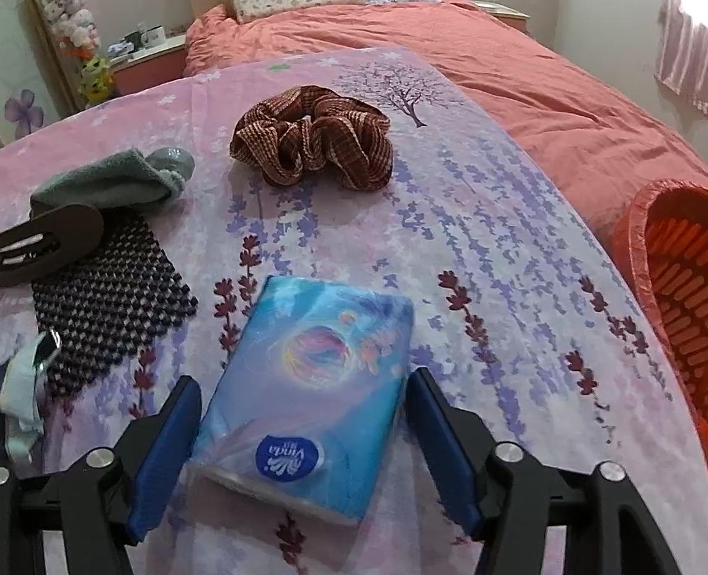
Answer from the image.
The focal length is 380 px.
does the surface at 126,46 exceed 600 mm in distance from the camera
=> Yes.
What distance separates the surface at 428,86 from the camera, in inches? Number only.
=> 10.8
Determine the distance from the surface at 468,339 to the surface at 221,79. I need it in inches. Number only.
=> 12.6
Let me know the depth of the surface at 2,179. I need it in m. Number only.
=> 0.239
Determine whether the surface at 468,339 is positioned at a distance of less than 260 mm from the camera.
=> Yes.
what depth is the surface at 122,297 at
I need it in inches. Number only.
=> 5.9
